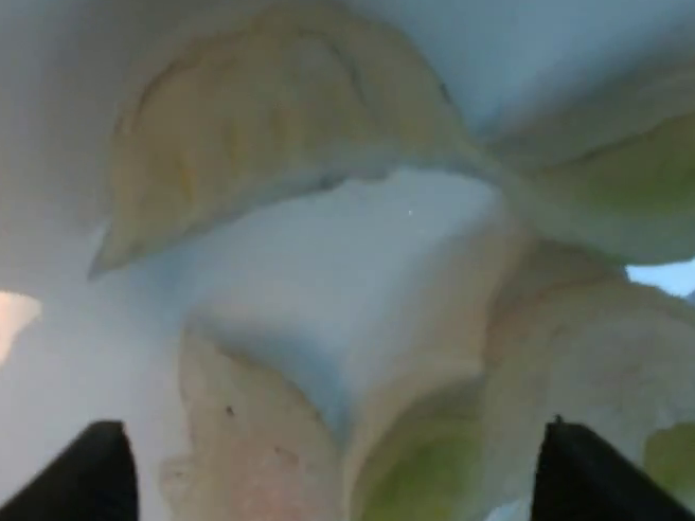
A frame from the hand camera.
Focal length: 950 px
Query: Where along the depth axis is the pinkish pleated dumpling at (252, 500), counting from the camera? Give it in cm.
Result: 14.0 centimetres
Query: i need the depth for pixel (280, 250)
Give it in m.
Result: 0.127 metres
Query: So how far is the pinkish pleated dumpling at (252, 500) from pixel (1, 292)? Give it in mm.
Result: 47 millimetres
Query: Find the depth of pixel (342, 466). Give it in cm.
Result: 14.0 centimetres
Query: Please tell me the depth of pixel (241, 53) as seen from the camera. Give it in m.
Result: 0.108 metres
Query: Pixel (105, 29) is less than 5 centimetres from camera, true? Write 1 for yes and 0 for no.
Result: 0
